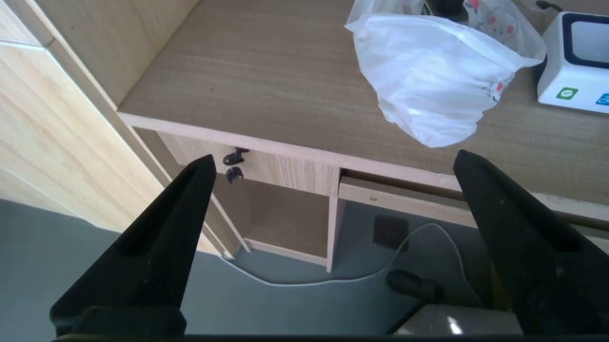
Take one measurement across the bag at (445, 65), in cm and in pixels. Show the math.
Actual size ≈ 13.1 cm
Edge pixels: (445, 19), (445, 145)
Size in the image = 145 - 19 = 126 px
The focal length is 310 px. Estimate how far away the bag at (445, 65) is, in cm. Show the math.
Depth = focal length × actual size / size in the image = 310 × 13.1 / 126 = 32.2 cm
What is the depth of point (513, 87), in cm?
44.1
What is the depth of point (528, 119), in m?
0.411
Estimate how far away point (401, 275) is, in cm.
98.1
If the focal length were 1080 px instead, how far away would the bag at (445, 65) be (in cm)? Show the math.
Depth = focal length × actual size / size in the image = 1080 × 13.1 / 126 = 112.3 cm
